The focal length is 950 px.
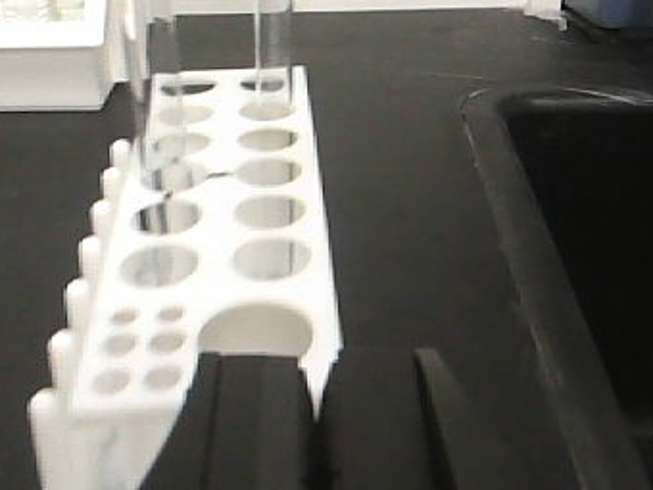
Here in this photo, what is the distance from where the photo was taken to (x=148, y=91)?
0.310 metres

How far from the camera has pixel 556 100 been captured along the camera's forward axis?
63.0 cm

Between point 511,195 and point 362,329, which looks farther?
point 511,195

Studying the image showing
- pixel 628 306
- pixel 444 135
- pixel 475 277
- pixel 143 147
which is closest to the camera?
pixel 143 147

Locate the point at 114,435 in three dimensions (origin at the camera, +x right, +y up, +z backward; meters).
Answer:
(-0.053, -0.048, -0.244)

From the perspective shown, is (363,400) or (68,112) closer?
(363,400)

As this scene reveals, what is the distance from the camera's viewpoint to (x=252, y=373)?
0.354 ft

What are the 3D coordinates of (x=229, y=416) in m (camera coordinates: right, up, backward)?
(-0.010, -0.018, -0.101)

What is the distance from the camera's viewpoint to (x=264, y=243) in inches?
11.60

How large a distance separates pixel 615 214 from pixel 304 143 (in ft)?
1.205

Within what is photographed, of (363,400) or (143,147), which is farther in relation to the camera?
(143,147)

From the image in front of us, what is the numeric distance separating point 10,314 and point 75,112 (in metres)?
0.233

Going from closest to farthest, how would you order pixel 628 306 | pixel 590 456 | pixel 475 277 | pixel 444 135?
1. pixel 590 456
2. pixel 475 277
3. pixel 444 135
4. pixel 628 306

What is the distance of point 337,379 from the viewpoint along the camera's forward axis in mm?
110

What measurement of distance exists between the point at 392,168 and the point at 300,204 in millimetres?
245

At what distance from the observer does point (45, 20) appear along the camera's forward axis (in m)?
0.681

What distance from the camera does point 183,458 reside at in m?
0.095

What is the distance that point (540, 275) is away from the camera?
45.3cm

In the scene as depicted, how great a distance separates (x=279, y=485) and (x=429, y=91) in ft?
1.895

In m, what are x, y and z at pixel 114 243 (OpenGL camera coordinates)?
(-0.066, 0.001, -0.297)

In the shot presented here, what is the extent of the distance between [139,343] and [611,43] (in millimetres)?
555

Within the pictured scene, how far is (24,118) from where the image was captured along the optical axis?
623mm
